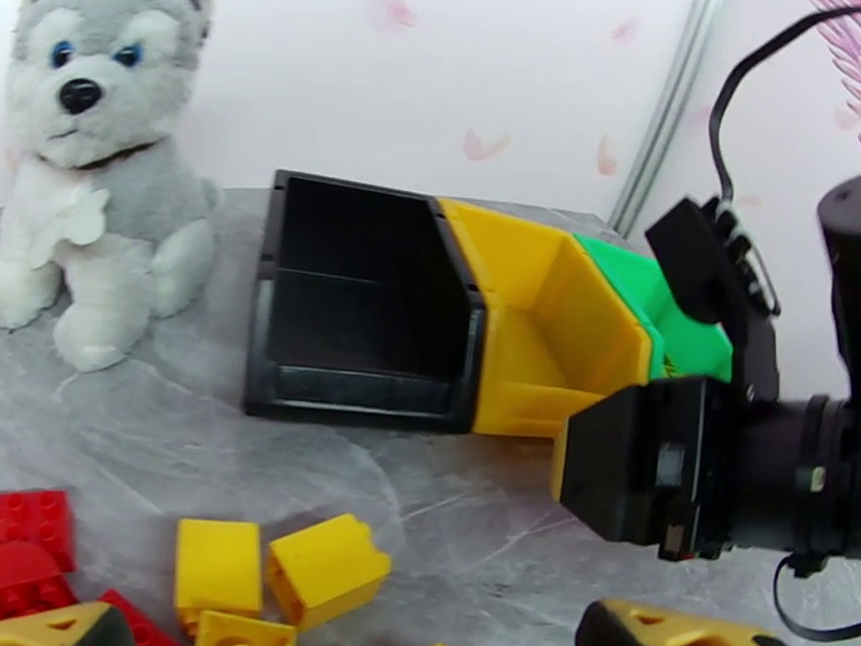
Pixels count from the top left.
Rotate this picture by 180°. Which side is the husky plush on relative to the yellow brick at [325, 569], left or right?
A: right
B: left
A: right
A tool is carried from the yellow brick at [325, 569] straight over to the husky plush. Does it head left or right in the picture?
A: left
B: right
A: left
If the photo were read like a map with north at the top, which of the husky plush or the yellow brick at [325, 569] would be further south?
A: the yellow brick
B: the husky plush
A: the yellow brick
